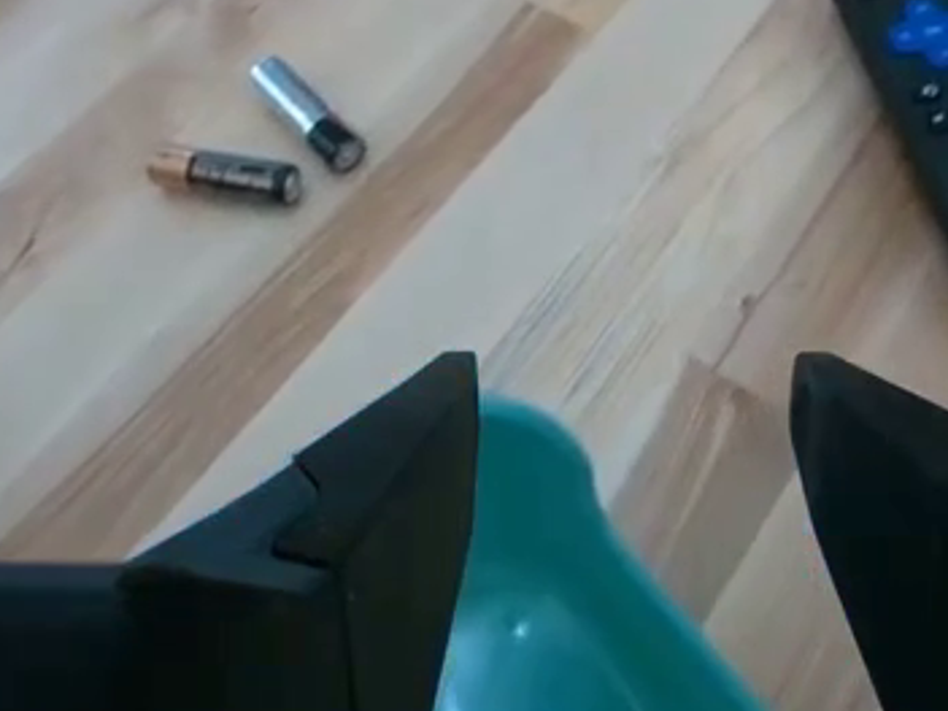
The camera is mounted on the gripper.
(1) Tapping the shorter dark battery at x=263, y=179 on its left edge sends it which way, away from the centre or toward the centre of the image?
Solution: toward the centre
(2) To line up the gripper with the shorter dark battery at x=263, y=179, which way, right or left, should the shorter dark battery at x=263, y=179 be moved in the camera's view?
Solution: right
